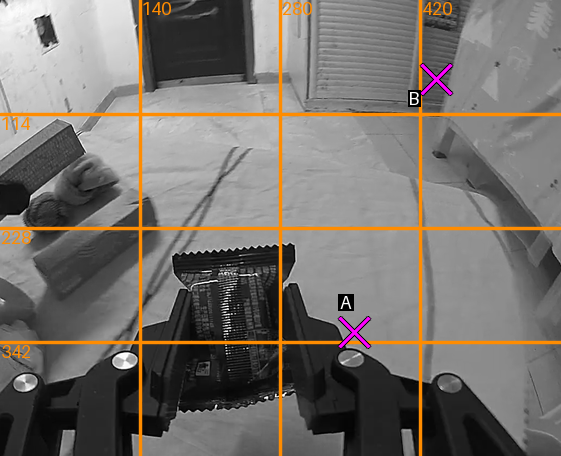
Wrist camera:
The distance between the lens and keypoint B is 2040 millimeters.
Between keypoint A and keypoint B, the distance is 2430 millimeters.
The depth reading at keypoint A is 177 millimeters.
